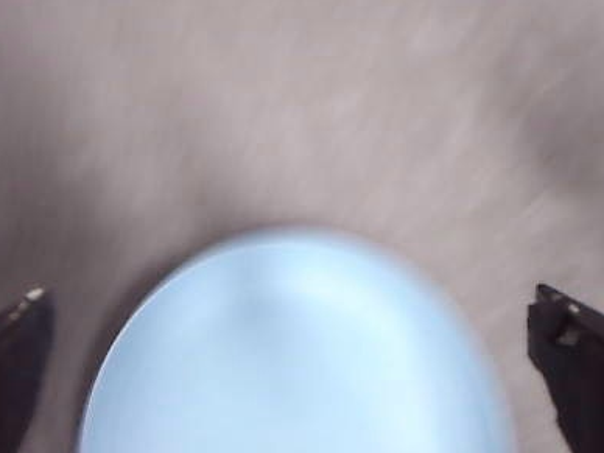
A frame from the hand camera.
(1) What is the depth value of point (7, 24)?
Solution: ~15.8 inches
(2) Could you figure out which of the plate at (298, 394) and point (430, 41) is farther away?
Solution: Point (430, 41)
(3) Check whether the distance from the camera to point (240, 139) exceeds 30 inches. (yes/no)
Solution: No
(4) Between the plate at (298, 394) and point (7, 24), how far is it?
Solution: ~10.5 inches
(5) Could you check if point (254, 136) is closer to the camera than 30 inches? (yes/no)
Solution: Yes
(6) Find the real distance, not the image one, between point (254, 136) and point (162, 252).
Solution: ~3.6 inches
